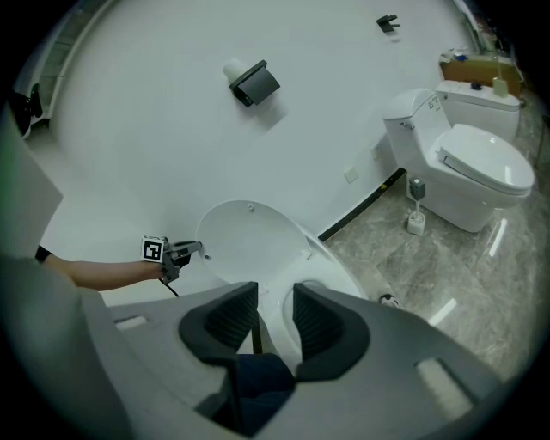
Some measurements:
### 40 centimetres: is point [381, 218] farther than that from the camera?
yes

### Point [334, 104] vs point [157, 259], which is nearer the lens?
point [157, 259]

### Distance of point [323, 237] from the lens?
99.8 centimetres

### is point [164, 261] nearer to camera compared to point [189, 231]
yes

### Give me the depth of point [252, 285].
9.6 centimetres

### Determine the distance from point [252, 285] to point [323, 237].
99.4 centimetres

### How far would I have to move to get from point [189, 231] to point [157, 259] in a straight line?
54.2 centimetres

